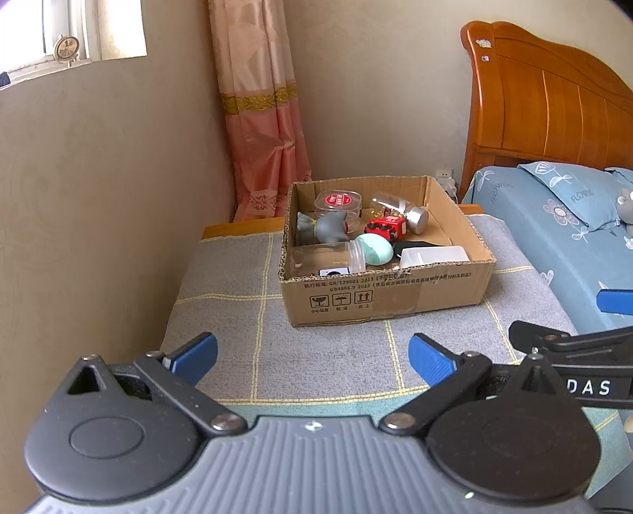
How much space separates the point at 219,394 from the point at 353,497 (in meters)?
0.285

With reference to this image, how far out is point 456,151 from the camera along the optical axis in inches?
44.64

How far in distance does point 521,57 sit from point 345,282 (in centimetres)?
124.6

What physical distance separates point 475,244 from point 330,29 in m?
0.992

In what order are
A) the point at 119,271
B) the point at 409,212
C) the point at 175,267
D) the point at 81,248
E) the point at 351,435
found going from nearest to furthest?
the point at 351,435, the point at 81,248, the point at 119,271, the point at 409,212, the point at 175,267

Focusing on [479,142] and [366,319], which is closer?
[366,319]

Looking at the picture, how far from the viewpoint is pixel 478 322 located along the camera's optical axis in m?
0.326

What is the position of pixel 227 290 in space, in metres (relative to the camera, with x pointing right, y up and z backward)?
(-0.120, -0.033, -0.402)

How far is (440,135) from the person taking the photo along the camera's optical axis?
1.095 metres

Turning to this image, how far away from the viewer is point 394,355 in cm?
30.8

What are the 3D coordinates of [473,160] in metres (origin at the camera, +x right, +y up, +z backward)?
(0.633, 0.419, -0.992)

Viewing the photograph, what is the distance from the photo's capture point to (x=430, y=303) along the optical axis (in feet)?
1.093

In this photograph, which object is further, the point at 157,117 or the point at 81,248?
the point at 157,117

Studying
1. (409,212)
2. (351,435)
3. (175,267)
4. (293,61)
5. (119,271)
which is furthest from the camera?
(293,61)

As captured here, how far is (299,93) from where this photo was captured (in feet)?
3.263

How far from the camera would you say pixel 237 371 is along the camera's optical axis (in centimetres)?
30.5

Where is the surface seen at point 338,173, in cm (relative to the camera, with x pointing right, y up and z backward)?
(10.9, 39.3, -121.3)

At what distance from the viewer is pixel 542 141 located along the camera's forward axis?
34.36 inches

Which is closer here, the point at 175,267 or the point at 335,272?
the point at 335,272

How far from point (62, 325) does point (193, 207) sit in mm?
440

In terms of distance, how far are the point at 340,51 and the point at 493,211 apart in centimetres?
81.0

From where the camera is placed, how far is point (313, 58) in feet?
2.975

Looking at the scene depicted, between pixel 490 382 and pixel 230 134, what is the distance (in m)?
0.899
